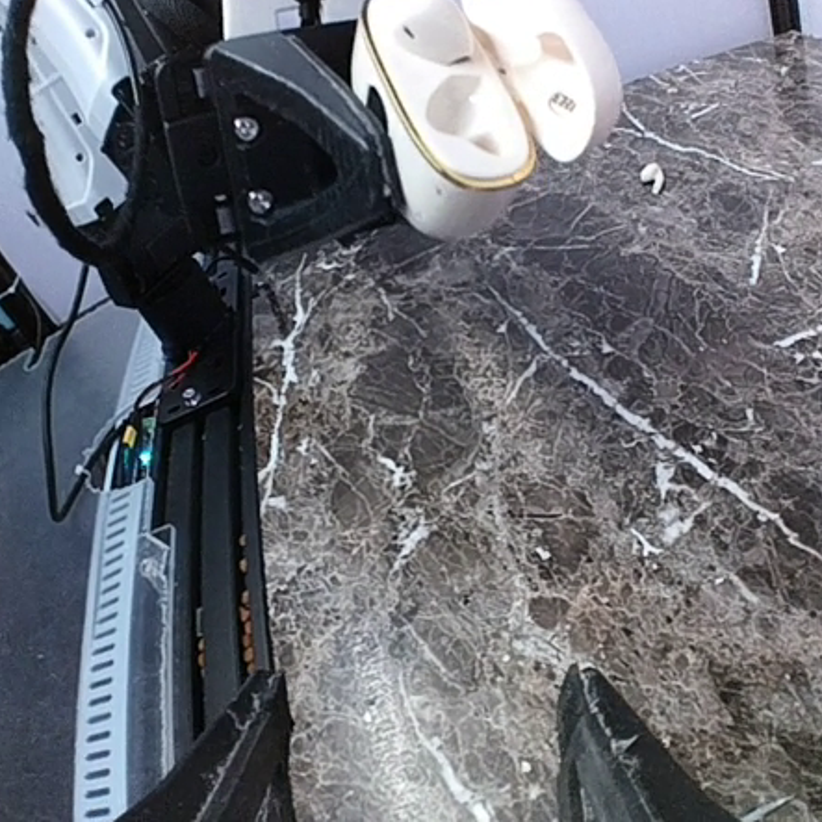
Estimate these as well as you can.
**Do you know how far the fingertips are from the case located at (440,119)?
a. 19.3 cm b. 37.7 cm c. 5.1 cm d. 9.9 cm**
d.

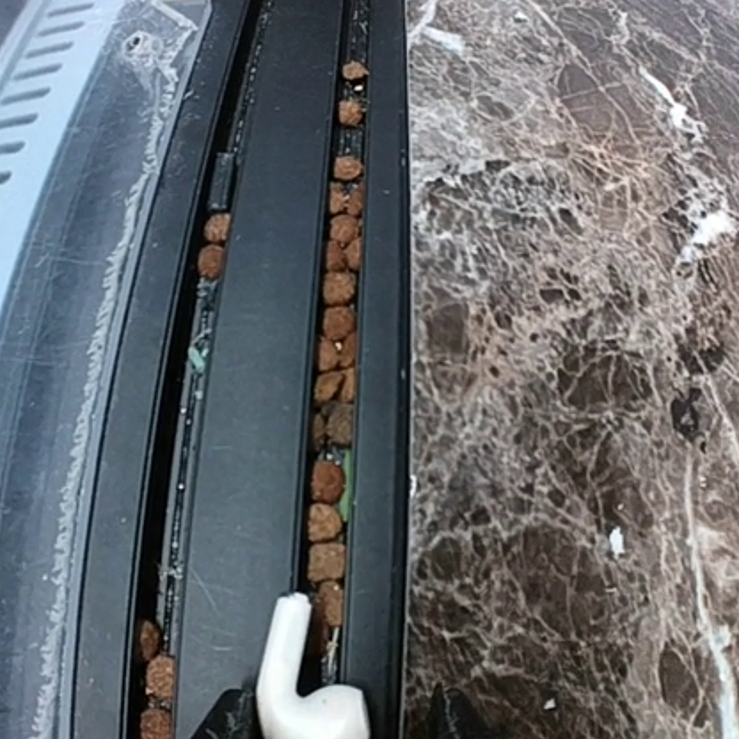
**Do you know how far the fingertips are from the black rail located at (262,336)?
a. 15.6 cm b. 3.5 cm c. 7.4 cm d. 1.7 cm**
c.

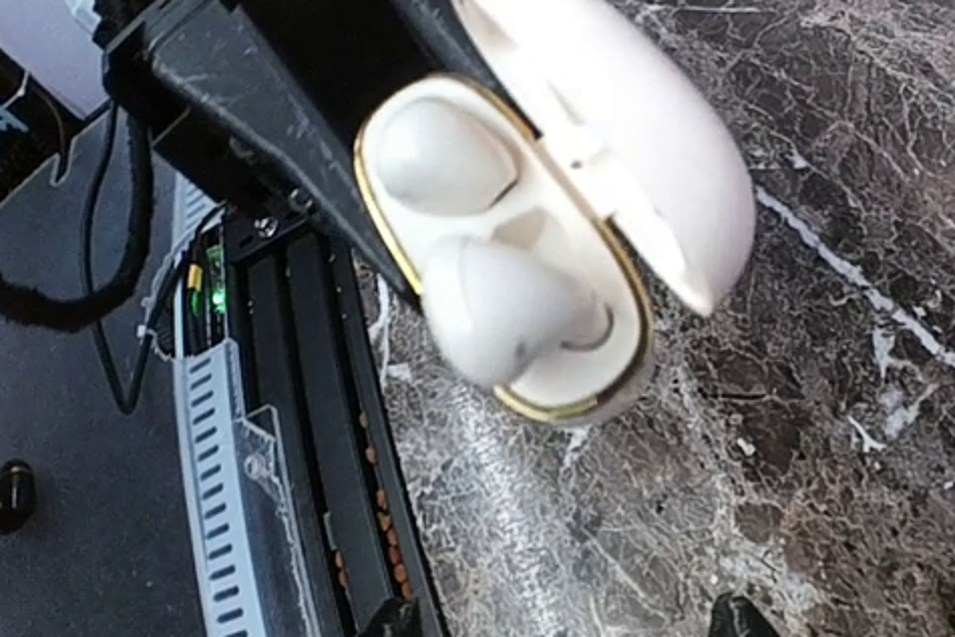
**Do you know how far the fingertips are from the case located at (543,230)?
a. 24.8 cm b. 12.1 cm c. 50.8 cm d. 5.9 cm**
d.

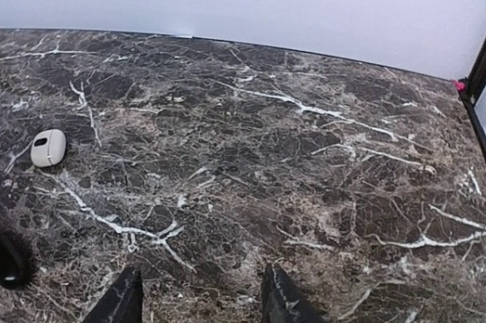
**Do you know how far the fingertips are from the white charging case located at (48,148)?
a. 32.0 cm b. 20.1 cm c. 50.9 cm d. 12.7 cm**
a.

